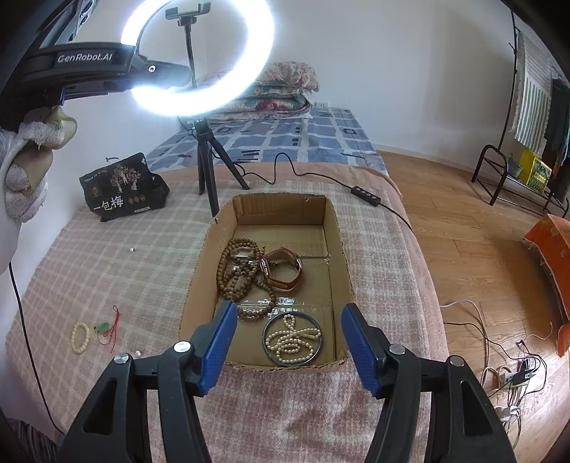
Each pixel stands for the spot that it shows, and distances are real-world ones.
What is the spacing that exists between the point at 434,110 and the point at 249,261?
1.784 m

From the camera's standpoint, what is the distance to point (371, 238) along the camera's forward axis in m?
0.361

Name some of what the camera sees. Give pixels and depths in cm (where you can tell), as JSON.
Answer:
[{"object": "tripod", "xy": [205, 155], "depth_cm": 36.0}, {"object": "open cardboard box", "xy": [335, 228], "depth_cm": 29.9}, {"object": "plaid blanket", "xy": [125, 256], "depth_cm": 34.9}, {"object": "brown strap", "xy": [285, 271], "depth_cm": 31.5}, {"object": "dark printed pouch", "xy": [123, 191], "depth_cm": 40.8}, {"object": "cream bead bracelet", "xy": [79, 337]}]

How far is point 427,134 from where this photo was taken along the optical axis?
1.298 meters

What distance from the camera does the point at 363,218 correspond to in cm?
39.8

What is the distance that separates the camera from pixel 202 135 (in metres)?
0.341

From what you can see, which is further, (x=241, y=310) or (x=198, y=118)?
(x=198, y=118)

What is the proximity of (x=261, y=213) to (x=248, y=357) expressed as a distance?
236 mm

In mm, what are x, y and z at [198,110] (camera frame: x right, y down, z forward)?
(-147, -229, 293)

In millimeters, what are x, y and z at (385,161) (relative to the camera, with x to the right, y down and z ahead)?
(699, -608, 1359)

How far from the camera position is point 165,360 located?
62 mm

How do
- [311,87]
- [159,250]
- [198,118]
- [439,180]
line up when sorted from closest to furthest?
1. [198,118]
2. [159,250]
3. [311,87]
4. [439,180]

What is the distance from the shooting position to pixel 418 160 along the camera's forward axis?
1.414 metres

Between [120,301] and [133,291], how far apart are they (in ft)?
0.098

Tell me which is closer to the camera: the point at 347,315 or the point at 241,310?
the point at 347,315

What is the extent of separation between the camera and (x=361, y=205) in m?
0.428

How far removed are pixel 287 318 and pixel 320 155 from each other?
54.7 centimetres

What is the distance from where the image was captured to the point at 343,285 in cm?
24.6
